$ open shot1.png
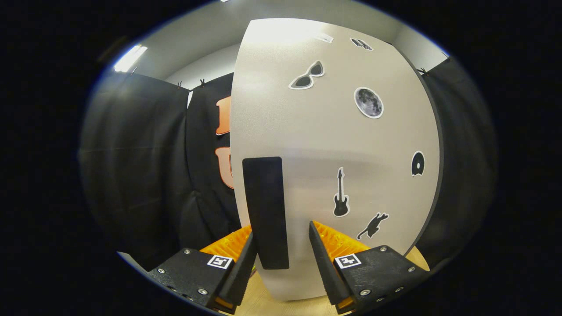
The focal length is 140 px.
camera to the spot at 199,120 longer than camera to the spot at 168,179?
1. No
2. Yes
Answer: 2
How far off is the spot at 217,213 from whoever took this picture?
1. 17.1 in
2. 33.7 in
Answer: 2
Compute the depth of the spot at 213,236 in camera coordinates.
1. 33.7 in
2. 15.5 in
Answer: 1
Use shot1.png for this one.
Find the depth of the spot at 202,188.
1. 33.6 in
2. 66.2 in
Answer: 1
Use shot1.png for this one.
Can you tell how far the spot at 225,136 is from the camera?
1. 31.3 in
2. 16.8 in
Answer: 1
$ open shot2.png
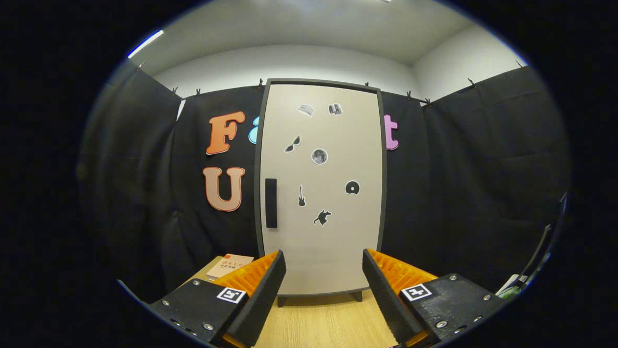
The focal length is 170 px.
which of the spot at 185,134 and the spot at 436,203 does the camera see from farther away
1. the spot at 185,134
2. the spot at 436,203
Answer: 2
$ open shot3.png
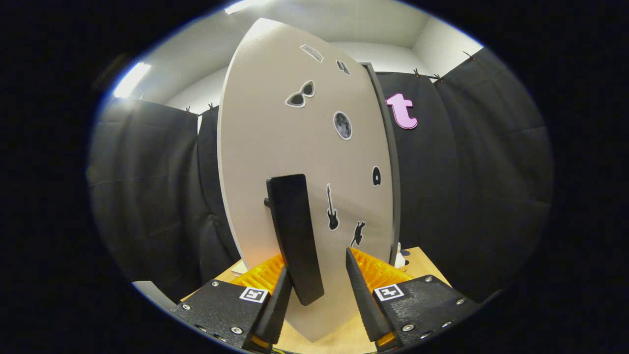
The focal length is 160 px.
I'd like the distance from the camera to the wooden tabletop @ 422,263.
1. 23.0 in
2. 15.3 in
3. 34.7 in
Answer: 1
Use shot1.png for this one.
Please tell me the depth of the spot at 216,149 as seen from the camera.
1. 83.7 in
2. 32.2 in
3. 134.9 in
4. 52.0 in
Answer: 2
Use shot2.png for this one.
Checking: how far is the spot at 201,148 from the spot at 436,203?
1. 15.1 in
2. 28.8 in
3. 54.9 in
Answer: 3
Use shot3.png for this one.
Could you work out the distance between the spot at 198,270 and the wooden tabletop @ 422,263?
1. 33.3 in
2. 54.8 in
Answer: 2
